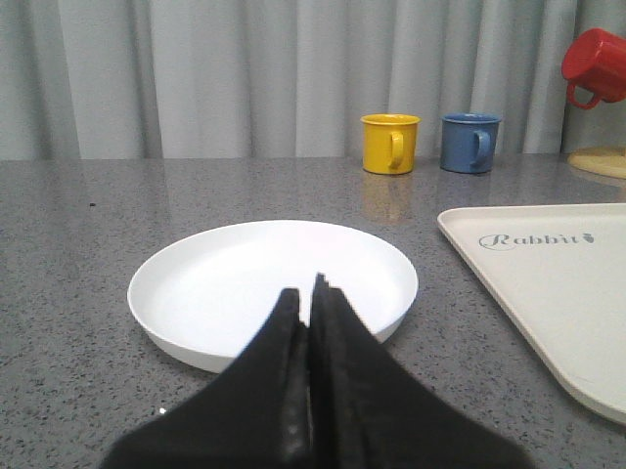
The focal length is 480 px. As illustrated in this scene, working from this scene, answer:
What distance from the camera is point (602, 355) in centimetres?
25.8

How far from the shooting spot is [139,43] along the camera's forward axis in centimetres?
66.9

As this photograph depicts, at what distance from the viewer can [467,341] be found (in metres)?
0.274

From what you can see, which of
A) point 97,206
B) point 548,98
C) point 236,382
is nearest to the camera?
point 236,382

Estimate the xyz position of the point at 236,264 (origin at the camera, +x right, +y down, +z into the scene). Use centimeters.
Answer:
(-6.0, 4.0, 37.2)

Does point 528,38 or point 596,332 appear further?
point 528,38

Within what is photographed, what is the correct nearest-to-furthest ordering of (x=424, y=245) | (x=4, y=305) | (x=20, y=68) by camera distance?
(x=4, y=305) → (x=424, y=245) → (x=20, y=68)

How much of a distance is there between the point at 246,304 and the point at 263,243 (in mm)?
90

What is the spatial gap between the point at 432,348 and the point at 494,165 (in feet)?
1.504

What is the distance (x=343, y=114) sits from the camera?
706 millimetres

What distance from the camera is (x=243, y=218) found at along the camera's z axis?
479 millimetres

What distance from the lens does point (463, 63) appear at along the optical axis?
0.692m

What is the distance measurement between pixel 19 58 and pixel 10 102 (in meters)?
0.062

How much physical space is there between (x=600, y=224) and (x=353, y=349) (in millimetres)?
428

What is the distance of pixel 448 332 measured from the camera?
0.929 feet

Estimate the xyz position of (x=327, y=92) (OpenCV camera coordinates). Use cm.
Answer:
(1.9, -17.4, 69.1)

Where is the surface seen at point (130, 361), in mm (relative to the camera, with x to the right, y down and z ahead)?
(-100, 81, 264)

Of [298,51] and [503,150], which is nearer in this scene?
[298,51]

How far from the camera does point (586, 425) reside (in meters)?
0.214

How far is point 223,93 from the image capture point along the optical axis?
2.235 feet

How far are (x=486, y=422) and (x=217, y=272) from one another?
0.213 meters

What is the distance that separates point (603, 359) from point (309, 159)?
0.503 metres

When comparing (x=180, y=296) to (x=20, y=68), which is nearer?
(x=180, y=296)
